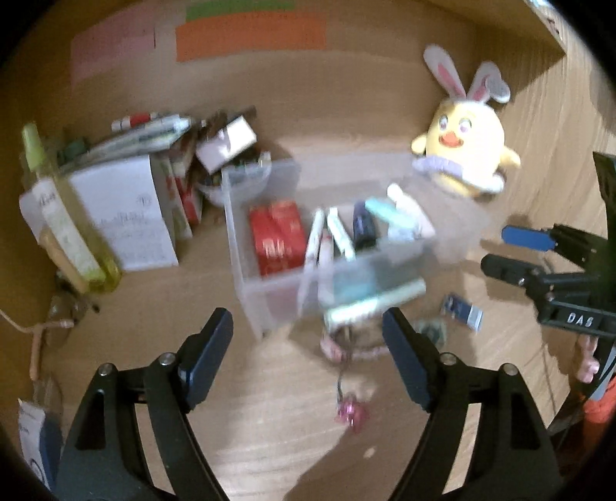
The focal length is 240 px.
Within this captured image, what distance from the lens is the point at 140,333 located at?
0.599 feet

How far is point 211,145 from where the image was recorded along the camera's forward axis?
0.248m

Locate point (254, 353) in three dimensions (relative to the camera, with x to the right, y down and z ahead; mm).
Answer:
(-44, 88, 182)

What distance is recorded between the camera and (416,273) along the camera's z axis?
0.221 metres

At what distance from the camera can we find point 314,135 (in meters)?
0.353

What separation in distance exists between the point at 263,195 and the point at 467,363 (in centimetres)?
28.9

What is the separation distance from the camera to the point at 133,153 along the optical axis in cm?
16.8

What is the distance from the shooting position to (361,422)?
141mm

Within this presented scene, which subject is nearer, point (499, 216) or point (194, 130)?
point (194, 130)

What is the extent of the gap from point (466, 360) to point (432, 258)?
4.21 inches

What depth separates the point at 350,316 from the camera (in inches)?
7.61

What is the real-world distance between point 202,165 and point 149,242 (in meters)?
0.119

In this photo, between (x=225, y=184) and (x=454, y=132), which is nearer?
(x=225, y=184)

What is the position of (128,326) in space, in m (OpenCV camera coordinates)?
(-0.186, 0.081, 0.185)

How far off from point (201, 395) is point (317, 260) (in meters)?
0.181

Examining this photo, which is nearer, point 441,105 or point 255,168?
point 255,168

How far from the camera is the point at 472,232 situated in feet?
0.675
